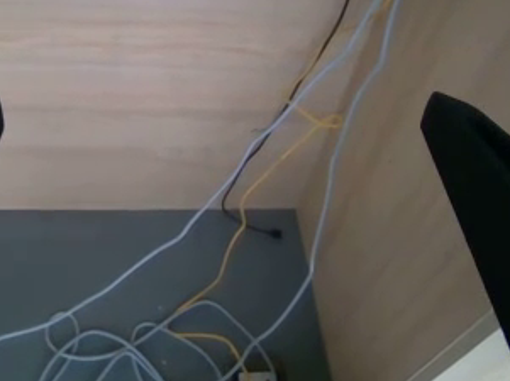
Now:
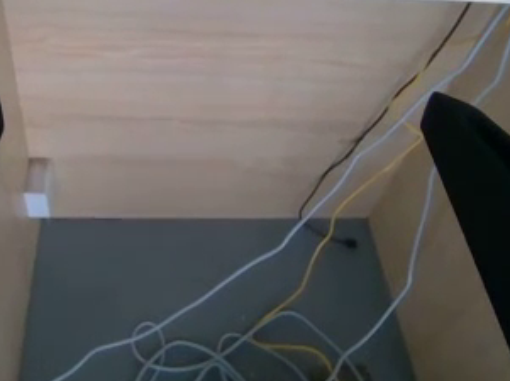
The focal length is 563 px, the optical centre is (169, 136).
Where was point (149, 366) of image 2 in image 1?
[60, 355]
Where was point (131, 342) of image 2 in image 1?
[40, 331]
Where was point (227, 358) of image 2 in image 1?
[139, 346]
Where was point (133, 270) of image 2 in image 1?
[53, 259]
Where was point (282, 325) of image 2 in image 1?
[198, 315]
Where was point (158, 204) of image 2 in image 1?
[81, 194]
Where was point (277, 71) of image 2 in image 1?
[173, 60]
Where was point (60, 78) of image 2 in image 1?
out of view
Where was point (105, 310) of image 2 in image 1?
[22, 298]
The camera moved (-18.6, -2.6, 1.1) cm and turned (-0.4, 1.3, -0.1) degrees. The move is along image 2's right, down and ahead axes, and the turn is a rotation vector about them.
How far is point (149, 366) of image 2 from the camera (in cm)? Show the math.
Match in image 1: (60, 355)
Lens distortion: small
Corrected for the turn = (60, 355) rotated by (0.4, -1.3, 0.1) degrees = (47, 351)
Shift in x = 47 - 149 = -102 px
Pixels from centre = 47 - 169 = -122 px
Depth = (focal length * move right - pixels from centre * move ahead) / shift = (563 * (-18.6) - (-122) * 1.1) / (-102) = (-10471.8 - (-134.2)) / (-102) = -10337.6 / (-102) = 101.3 cm
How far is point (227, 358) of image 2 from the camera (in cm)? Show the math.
Match in image 1: (139, 346)
Lens distortion: small
Corrected for the turn = (139, 346) rotated by (0.4, -1.3, 0.1) degrees = (126, 342)
Shift in x = 126 - 227 = -101 px
Pixels from centre = 126 - 169 = -43 px
Depth = (focal length * move right - pixels from centre * move ahead) / shift = (563 * (-18.6) - (-43) * 1.1) / (-101) = (-10471.8 - (-47.3)) / (-101) = -10424.5 / (-101) = 103.2 cm
